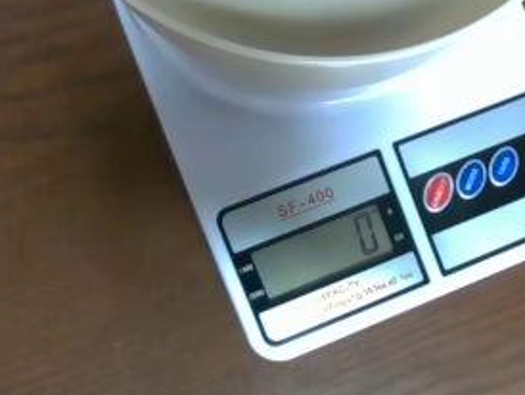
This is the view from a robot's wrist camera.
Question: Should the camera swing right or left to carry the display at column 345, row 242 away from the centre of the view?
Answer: Left

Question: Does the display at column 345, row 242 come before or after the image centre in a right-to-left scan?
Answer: Before

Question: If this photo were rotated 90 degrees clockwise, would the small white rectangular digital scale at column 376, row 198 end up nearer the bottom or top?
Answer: Bottom

